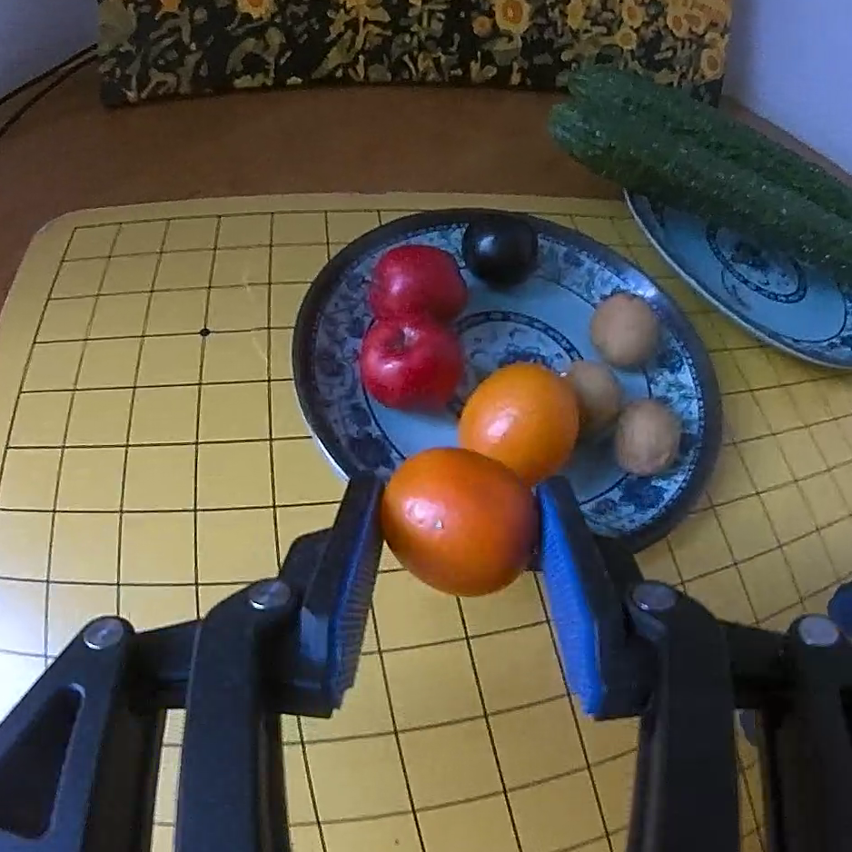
To slide the blue-patterned plate at 783,302 to the horizontal centre of the photo, which way should it move, left or right?
Left

A puck slides from the blue-patterned plate at 783,302 horizontally toward the left border of the image. Will it go over the image's central vertical line?
Yes

If the robot grabbed at the view's centre and missed the yellow grid board at 142,470, on which side of the yellow grid board at 142,470 did that attempt land, left or right?
Right

